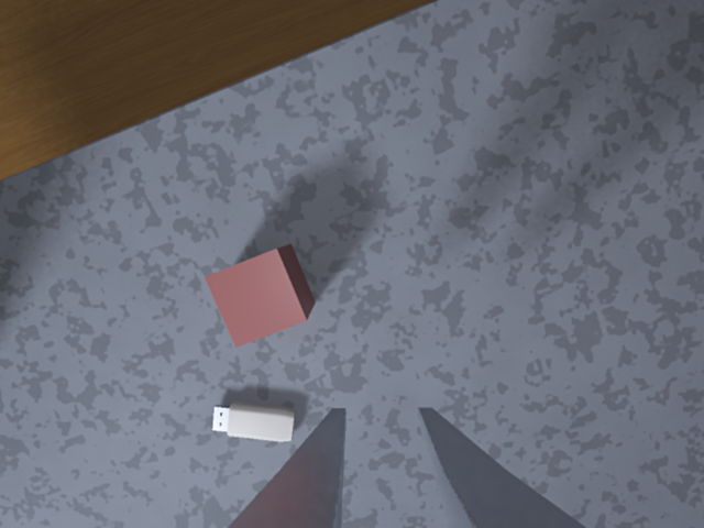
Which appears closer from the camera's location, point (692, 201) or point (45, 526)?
point (692, 201)

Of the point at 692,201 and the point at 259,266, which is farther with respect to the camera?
the point at 692,201

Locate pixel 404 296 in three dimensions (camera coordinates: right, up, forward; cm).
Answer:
(2.9, -1.8, 19.1)

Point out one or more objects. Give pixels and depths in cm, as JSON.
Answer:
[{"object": "block", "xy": [262, 295], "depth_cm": 15.5}, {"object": "plug", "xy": [255, 420], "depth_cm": 19.2}]

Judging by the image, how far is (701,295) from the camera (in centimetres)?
19.0

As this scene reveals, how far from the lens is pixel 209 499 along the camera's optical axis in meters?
0.207

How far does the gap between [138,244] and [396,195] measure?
145mm

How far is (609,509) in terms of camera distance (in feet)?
0.678

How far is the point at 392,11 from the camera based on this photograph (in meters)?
0.965

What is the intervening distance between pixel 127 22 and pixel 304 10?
508 mm

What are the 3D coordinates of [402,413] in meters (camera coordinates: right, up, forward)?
(0.029, -0.088, 0.200)

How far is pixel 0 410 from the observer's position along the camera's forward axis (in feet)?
0.660

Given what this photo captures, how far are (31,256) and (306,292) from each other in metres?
0.156

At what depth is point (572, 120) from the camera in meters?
0.180

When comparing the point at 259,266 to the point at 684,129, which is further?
the point at 684,129

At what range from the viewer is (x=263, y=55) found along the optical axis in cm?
98.1

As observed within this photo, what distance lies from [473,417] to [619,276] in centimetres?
11.4

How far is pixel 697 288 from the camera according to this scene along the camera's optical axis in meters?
0.190
